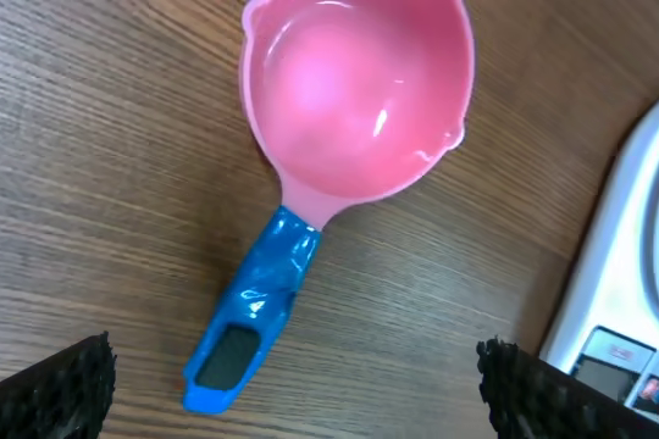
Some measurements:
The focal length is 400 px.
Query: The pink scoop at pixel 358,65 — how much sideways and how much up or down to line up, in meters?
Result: 0.019 m right, 0.060 m up.
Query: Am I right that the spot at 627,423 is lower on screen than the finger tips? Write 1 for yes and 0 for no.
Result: 1.
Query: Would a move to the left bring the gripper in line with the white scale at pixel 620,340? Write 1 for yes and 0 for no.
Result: 0
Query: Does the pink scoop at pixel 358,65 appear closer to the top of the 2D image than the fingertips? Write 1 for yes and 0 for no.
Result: 1.
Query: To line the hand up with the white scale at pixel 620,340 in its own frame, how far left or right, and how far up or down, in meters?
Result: 0.172 m right, 0.081 m down.
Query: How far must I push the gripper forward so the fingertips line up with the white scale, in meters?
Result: 0.093 m.
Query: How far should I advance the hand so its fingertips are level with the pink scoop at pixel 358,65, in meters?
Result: 0.083 m.
